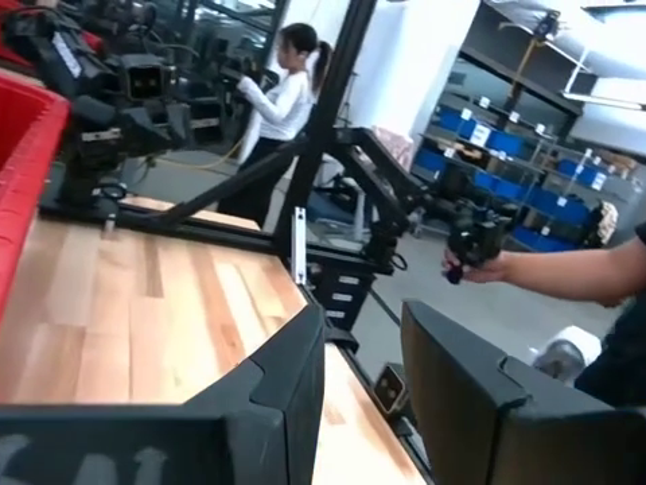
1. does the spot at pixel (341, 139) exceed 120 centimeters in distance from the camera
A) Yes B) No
B)
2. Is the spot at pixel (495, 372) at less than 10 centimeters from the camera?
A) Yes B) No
A)
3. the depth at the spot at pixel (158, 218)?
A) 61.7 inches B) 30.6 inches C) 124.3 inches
B)
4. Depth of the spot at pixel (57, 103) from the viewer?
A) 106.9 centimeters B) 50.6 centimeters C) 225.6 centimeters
B)
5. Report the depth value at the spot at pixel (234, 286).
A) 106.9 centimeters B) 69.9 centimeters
B)
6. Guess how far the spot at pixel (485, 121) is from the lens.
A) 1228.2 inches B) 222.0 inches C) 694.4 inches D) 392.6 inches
B)
